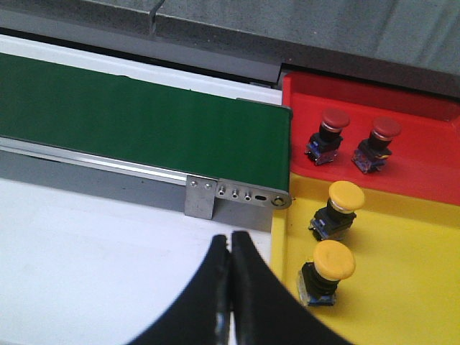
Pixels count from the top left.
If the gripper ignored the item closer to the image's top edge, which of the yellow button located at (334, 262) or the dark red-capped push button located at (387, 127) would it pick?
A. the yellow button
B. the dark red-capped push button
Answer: A
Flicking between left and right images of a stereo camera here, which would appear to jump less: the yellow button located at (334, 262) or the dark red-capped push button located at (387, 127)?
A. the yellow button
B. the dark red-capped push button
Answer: B
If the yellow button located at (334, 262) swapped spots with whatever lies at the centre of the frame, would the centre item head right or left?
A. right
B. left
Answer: A
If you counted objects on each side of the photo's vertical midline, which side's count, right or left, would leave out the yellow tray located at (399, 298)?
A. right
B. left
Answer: B
